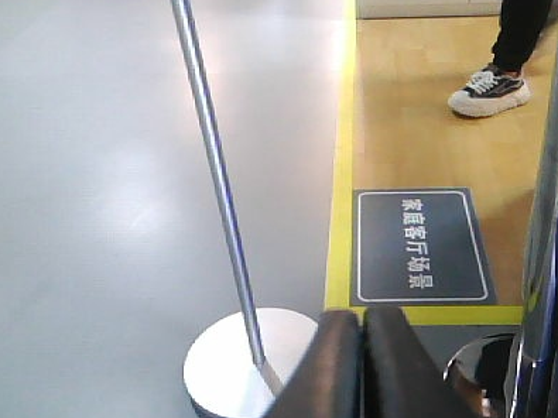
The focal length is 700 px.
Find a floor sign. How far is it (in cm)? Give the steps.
Location: (418, 243)
Edge pixels: (354, 248), (482, 245)
Size in pixels = √((482 - 354)² + (248 - 245)²) = 128 px
Physical size ≈ 29.9 cm
Distance = focal length × physical size / size in pixels = 700 × 29.9 / 128 = 163.5 cm
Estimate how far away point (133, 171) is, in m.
1.980
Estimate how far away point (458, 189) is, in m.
1.825
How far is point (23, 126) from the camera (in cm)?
225.2
